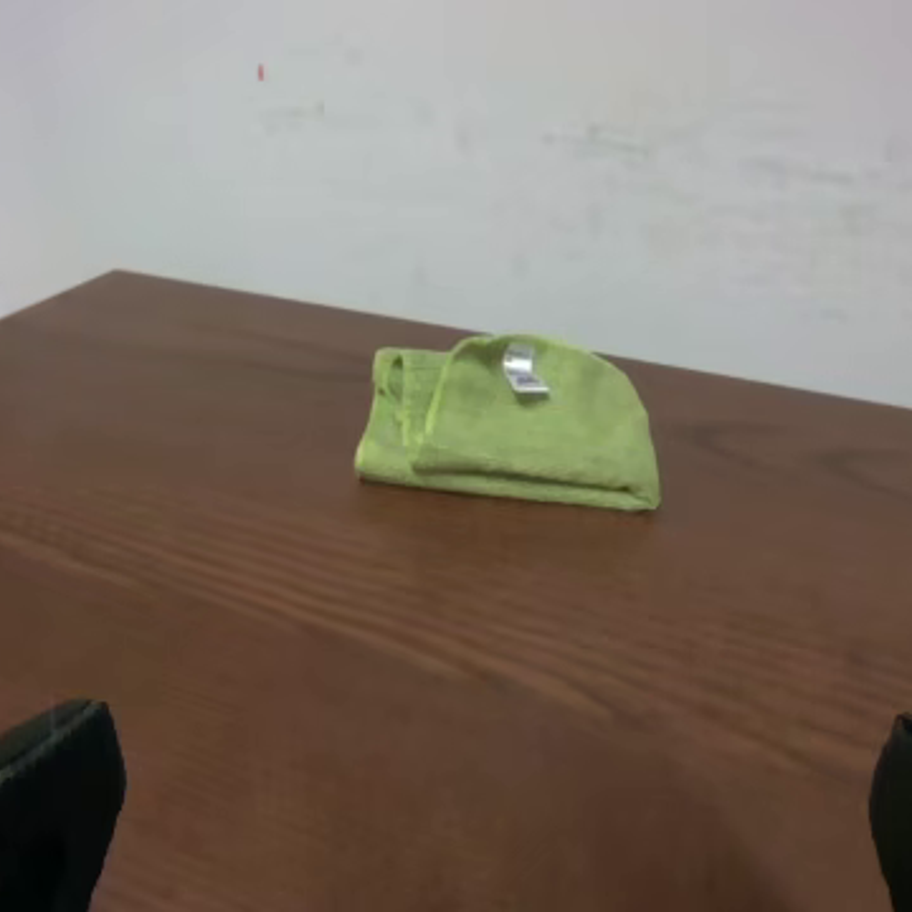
Operator: how long is the green cloth at (513,424) actually, not in the image
A) 16.3 centimetres B) 32.7 centimetres C) 4.1 centimetres D) 8.2 centimetres
Robot: A)
Operator: What's the depth of the green cloth at (513,424) in this frame?
A) 47.0 centimetres B) 76.8 centimetres
Robot: A)
